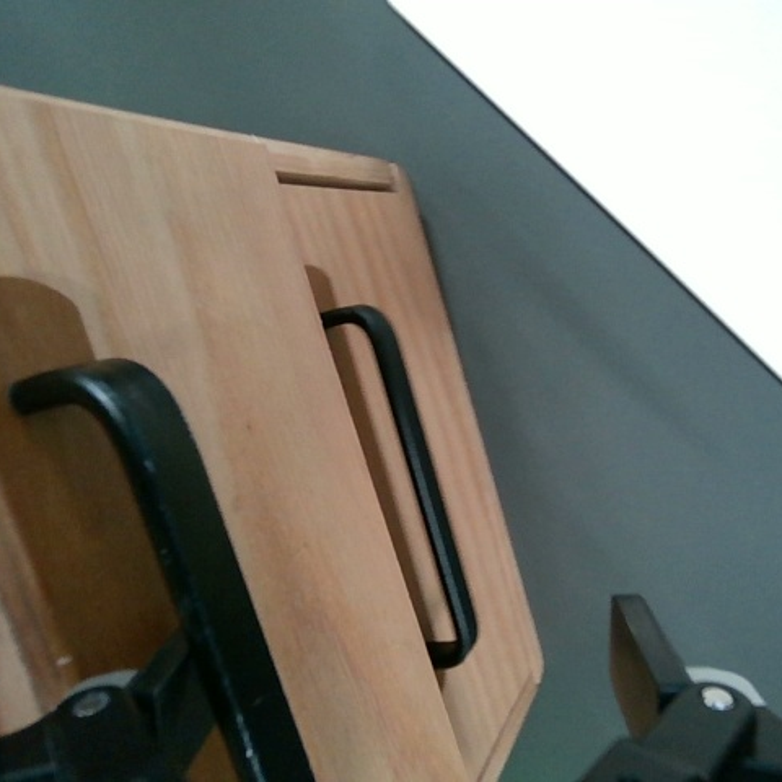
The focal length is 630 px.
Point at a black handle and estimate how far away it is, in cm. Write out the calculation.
Pixel: (137, 411)
Endpoints: (72, 367), (302, 744)
Apparent size = √((302 − 72)² + (744 − 367)²) = 442 px
Real size ≈ 9.0 cm
Distance from the camera = focal length × real size / apparent size = 630 × 9.0 / 442 = 12.8 cm
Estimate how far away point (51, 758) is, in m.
0.087
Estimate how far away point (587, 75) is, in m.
0.321
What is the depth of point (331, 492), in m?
0.216
